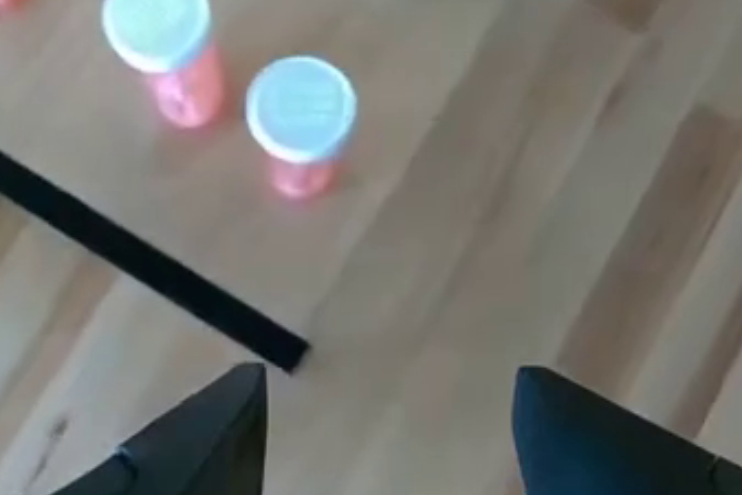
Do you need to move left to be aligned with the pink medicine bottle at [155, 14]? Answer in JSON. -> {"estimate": true}
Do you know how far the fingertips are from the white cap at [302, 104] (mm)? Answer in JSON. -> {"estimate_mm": 96}
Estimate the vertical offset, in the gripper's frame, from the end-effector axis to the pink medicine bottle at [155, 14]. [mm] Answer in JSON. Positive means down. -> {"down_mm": -56}
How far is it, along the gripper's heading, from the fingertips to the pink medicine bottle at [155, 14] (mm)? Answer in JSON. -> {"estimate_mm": 96}
